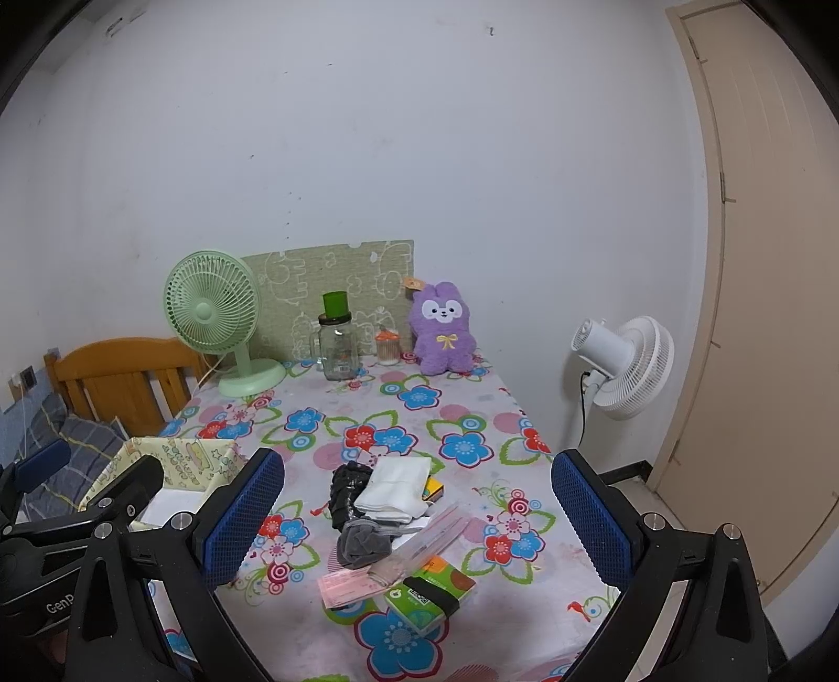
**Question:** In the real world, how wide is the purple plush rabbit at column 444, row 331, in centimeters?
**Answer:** About 12.5 centimeters.

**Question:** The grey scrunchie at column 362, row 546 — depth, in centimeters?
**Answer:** About 27.6 centimeters.

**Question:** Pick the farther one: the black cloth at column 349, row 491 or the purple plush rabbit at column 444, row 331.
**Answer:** The purple plush rabbit.

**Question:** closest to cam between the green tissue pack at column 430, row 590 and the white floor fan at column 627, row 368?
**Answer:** The green tissue pack.

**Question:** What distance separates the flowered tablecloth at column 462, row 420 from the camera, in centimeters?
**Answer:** About 53.7 centimeters.

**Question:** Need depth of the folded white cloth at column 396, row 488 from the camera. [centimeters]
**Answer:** About 33.0 centimeters.

